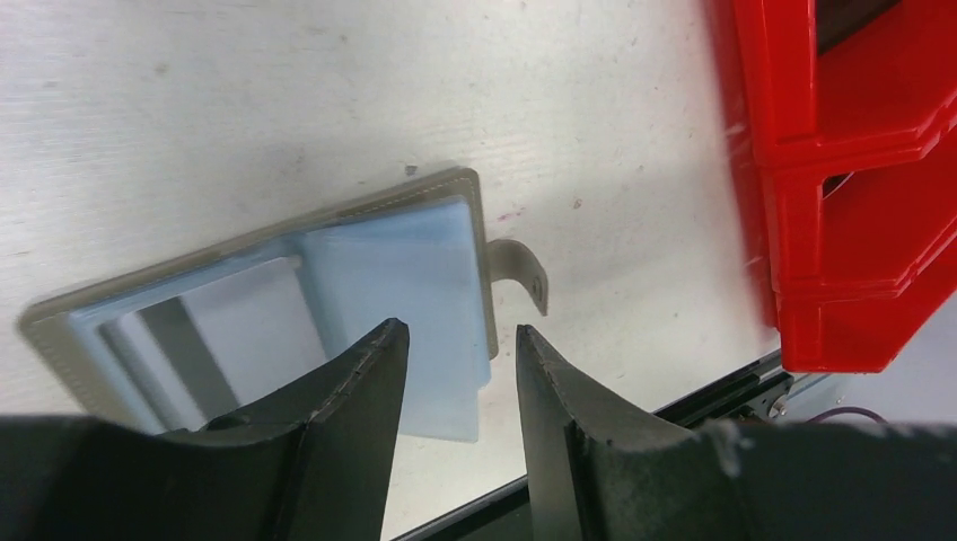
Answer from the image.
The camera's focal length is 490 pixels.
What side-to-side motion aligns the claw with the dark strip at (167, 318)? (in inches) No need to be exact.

left by 4 in

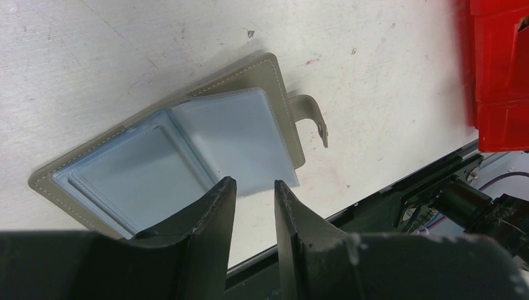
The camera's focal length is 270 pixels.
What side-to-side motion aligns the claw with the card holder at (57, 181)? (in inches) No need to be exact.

left by 4 in

